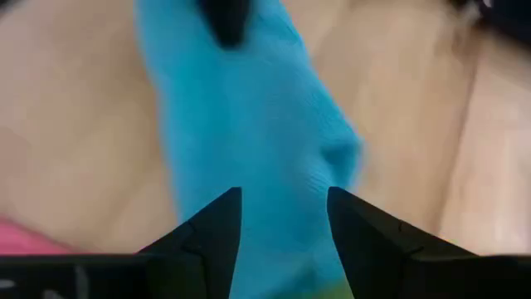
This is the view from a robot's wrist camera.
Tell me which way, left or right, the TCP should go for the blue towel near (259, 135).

left

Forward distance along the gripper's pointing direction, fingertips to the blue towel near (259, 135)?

2.2 inches

